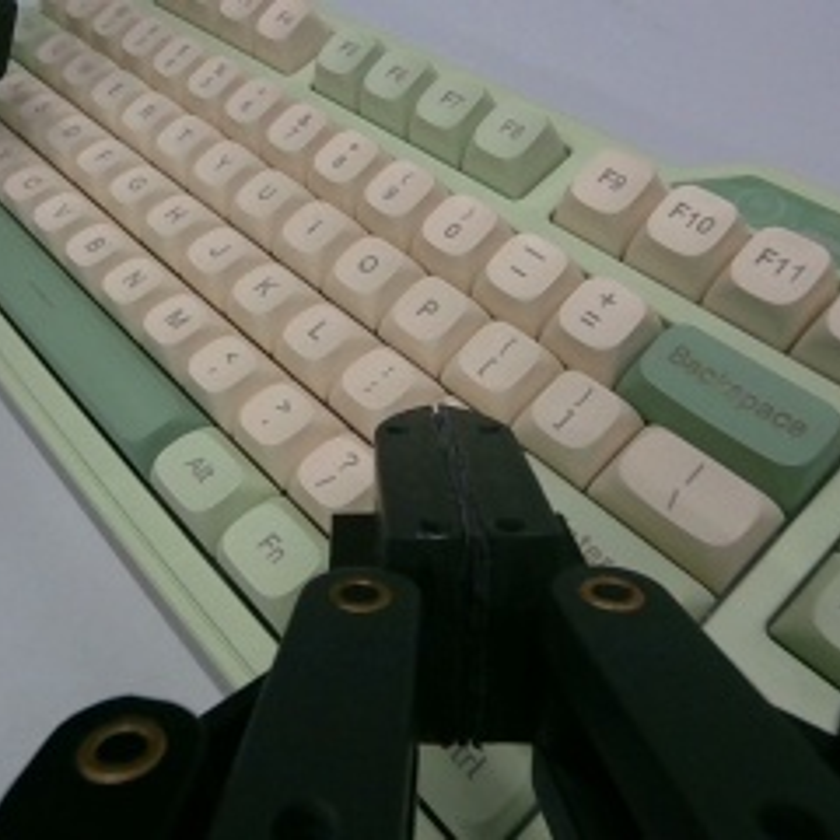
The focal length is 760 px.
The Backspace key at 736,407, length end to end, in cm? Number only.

3.5

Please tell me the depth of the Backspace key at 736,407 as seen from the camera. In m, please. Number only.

0.128

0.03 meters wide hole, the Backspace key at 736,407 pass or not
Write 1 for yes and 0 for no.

1

